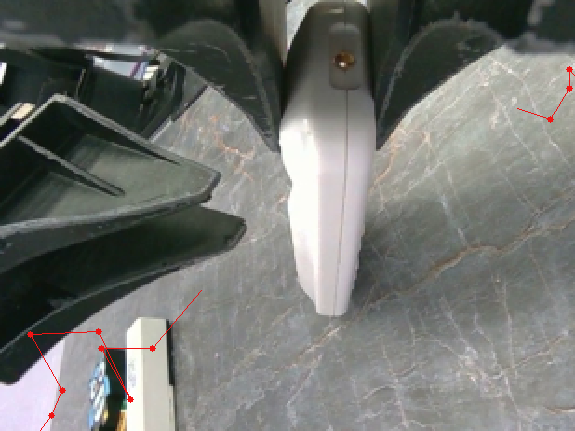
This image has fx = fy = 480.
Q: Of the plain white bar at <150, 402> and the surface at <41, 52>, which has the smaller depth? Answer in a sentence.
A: Looking at the plain white bar at <150, 402> and the surface at <41, 52>, what sits nearer the lens is the plain white bar at <150, 402>.
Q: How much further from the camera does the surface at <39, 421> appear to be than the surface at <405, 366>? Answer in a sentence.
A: How much farther the surface at <39, 421> is than the surface at <405, 366> from the camera: 48.7 centimetres.
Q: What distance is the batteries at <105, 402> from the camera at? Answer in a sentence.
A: From the viewpoint of this photo, the batteries at <105, 402> are 41.2 centimetres away.
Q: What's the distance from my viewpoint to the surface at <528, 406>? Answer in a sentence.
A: From the lens, the surface at <528, 406> is about 13.9 centimetres away.
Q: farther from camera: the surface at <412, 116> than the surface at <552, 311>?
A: Yep
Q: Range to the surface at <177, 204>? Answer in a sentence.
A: Relative to the camera, the surface at <177, 204> sits at a depth of 17.9 centimetres.
